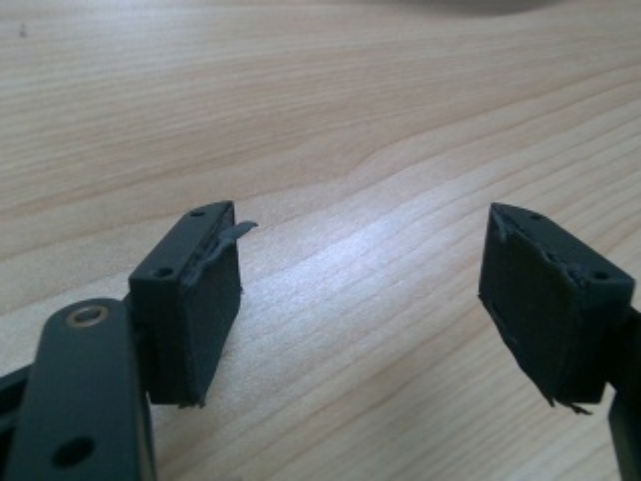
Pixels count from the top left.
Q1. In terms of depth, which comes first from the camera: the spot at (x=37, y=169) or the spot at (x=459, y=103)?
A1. spot at (x=37, y=169)

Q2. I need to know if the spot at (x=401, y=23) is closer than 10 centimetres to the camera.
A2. no

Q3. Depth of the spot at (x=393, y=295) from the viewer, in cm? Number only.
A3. 13.0

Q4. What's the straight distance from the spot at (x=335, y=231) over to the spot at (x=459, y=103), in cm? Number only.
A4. 9.0

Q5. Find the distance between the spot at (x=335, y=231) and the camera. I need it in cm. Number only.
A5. 13.6

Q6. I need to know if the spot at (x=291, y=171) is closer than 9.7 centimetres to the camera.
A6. no

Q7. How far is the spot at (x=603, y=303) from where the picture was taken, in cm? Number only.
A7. 7.0

